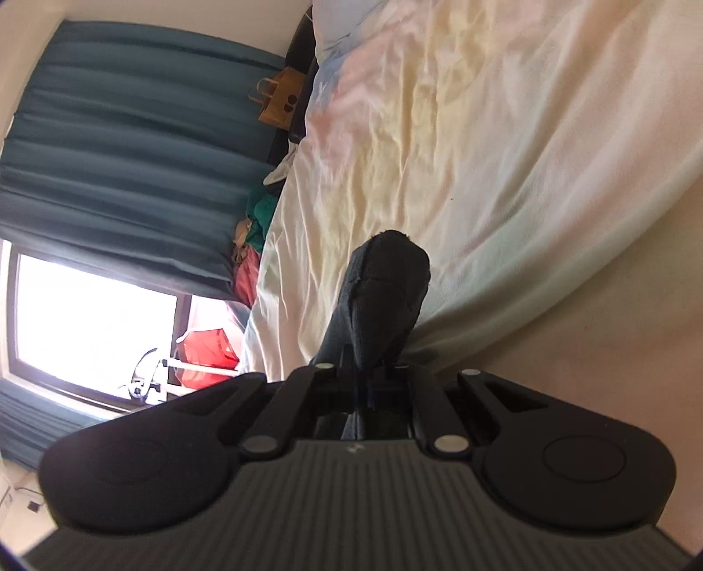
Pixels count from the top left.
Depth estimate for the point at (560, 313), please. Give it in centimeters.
The camera is 13.6 centimeters from the point at (560, 313).
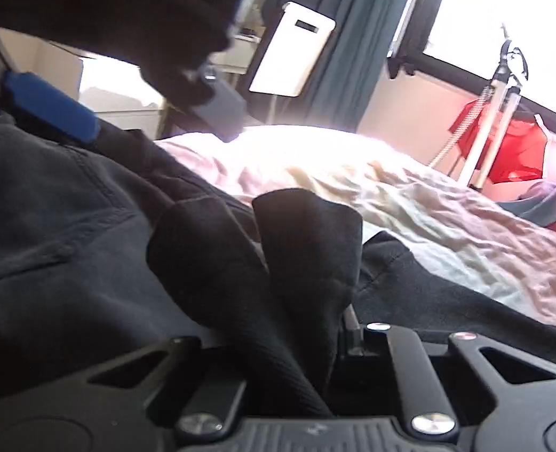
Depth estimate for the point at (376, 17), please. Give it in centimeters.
The camera is 169.9 centimeters from the point at (376, 17).
